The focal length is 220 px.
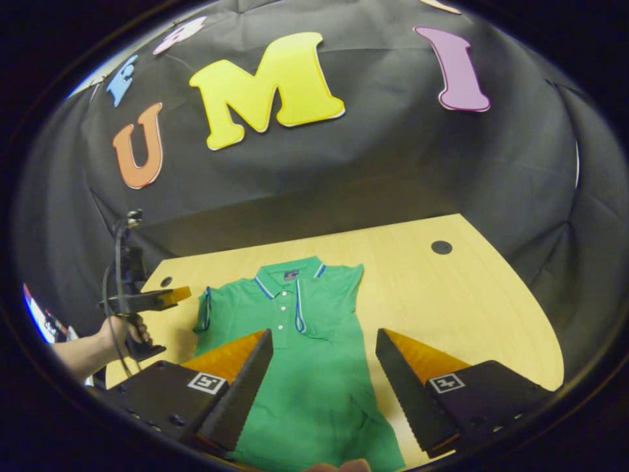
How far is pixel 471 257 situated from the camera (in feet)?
1.306

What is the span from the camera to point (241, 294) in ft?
1.537

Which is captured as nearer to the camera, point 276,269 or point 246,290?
point 246,290

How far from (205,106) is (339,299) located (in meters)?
0.614

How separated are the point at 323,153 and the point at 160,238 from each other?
699 millimetres

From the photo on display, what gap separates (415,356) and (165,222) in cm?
78.4

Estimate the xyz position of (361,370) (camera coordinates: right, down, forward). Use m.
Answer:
(0.070, 0.237, 0.257)

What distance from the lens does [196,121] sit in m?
0.403

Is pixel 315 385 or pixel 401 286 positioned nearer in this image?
pixel 315 385

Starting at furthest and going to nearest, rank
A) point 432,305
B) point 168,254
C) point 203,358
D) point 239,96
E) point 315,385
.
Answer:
point 168,254, point 239,96, point 432,305, point 315,385, point 203,358

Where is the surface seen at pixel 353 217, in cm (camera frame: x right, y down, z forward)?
(10.8, -5.7, 57.2)

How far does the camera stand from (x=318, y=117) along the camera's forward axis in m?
0.390

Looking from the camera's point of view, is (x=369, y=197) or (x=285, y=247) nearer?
(x=369, y=197)

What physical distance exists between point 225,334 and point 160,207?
0.520m

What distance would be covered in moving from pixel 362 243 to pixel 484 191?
16.28 inches

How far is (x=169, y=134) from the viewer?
42.2 centimetres

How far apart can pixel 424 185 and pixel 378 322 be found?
1.309ft

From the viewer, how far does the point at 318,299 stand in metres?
0.408

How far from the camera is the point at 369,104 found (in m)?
0.354

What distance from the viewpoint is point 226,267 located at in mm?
591

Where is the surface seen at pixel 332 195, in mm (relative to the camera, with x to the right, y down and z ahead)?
(45, -116, 518)

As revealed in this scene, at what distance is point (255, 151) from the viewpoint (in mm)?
452

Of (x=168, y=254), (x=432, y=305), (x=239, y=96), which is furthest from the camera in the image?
(x=168, y=254)
